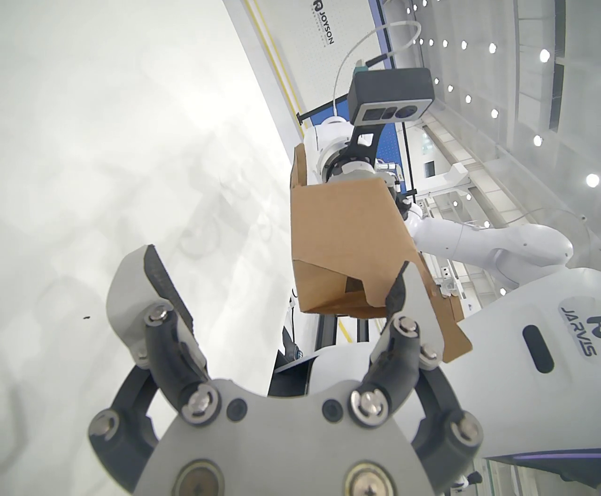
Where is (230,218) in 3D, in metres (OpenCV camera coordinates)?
(-0.093, -0.055, 0.368)

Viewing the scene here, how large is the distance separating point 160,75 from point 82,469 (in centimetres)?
41.2

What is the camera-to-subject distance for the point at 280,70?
8.208ft

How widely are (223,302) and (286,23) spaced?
3.084 meters

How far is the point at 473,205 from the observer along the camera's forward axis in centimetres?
500.0

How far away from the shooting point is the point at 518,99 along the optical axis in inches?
138.12

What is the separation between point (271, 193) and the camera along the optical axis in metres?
0.524

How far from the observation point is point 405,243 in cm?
14.3

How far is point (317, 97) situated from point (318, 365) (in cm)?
296.5

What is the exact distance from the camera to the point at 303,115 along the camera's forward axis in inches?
107.75

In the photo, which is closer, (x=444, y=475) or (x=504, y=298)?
(x=444, y=475)

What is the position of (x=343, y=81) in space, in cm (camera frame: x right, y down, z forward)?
(63.0, -189.4, 241.5)

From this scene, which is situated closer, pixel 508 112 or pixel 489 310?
pixel 489 310

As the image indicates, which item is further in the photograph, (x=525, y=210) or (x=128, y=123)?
(x=525, y=210)

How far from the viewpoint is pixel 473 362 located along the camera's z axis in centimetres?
34.5

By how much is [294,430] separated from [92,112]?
0.294 metres

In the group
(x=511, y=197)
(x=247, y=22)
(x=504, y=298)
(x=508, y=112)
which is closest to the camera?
(x=504, y=298)

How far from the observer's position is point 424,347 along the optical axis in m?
0.077

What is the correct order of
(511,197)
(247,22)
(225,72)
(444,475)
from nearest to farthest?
(444,475) → (225,72) → (247,22) → (511,197)

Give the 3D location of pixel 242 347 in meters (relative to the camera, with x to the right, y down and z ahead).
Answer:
(-0.068, 0.147, 0.343)

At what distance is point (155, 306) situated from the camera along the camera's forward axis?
77 millimetres

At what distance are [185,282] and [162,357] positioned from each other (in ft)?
0.723

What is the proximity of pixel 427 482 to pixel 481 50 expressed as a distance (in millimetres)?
6511
